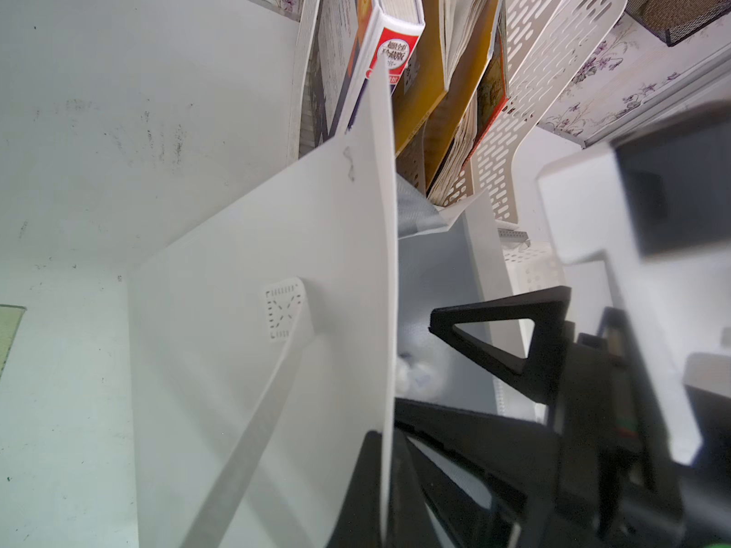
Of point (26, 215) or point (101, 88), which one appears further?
point (101, 88)

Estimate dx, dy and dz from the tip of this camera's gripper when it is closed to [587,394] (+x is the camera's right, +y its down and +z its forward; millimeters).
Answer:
(73, -9, 9)

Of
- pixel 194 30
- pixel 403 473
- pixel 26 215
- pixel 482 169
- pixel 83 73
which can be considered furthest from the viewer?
pixel 482 169

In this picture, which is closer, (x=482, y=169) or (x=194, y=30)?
(x=194, y=30)

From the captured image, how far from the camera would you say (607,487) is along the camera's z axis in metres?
0.085

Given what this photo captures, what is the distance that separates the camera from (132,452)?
301 millimetres

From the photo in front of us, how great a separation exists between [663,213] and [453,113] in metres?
0.258

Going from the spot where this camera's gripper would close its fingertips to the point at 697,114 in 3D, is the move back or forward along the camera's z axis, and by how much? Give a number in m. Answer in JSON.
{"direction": "back", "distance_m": 0.033}

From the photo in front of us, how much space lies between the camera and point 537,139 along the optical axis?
2.174 feet

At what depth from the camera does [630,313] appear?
0.080 metres

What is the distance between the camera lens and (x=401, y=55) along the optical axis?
0.218m

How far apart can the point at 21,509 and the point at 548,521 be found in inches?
15.58

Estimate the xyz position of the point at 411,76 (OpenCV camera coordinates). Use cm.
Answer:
(4.3, -16.7, 27.4)

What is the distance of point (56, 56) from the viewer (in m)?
0.355

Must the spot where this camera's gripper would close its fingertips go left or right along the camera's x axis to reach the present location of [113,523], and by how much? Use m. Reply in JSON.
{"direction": "left", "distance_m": 0.225}

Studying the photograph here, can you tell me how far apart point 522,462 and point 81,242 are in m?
0.411

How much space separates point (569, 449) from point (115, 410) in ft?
1.214

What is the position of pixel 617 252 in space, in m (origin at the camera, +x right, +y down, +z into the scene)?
(0.064, -0.005, 0.074)

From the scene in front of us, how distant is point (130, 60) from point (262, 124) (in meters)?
0.154

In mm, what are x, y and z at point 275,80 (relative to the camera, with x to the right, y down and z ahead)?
(-127, -261, 448)

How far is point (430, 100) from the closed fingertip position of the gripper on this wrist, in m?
0.234

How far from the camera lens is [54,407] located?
11.41 inches

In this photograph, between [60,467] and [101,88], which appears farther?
[101,88]

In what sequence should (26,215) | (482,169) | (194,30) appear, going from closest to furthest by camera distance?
(26,215) < (194,30) < (482,169)

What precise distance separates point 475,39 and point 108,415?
1.487ft

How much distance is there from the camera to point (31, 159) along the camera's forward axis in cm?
32.6

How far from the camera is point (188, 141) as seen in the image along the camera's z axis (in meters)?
0.384
